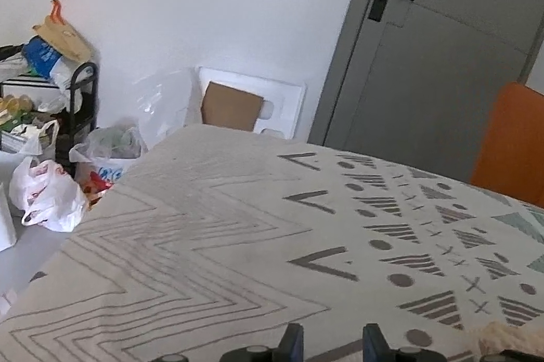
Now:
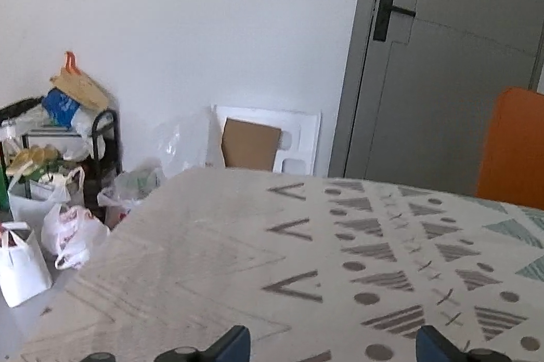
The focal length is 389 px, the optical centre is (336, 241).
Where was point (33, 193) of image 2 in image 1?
[4, 145]
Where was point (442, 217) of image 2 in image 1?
[454, 203]
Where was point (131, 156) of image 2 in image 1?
[107, 112]
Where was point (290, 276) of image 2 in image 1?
[318, 250]
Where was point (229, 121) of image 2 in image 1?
[211, 85]
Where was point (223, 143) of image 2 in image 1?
[203, 107]
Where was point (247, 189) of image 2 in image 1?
[257, 153]
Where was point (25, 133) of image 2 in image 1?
[1, 81]
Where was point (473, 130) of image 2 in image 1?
[456, 120]
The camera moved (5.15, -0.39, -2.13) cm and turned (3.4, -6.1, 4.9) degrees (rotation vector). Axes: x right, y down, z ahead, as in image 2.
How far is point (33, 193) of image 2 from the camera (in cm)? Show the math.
In image 1: (4, 145)
Lens distortion: too large to triangulate
Estimated depth ≈ 117.7 cm
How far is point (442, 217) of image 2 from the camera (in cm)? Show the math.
In image 1: (454, 203)
Lens distortion: small
With the camera's turn undone = (454, 203) rotated by (-3.4, 6.1, -4.9) degrees = (497, 213)
Disparity in x = 497 − 442 = 55 px
Pixels from centre = 497 − 336 = 161 px
Depth = (focal length × move right − pixels from centre × move ahead) / disparity = (389 × 5.15 − 161 × (-2.13)) / 55 = (2003.35 − (-342.93)) / 55 = 2346.28 / 55 = 42.7 cm
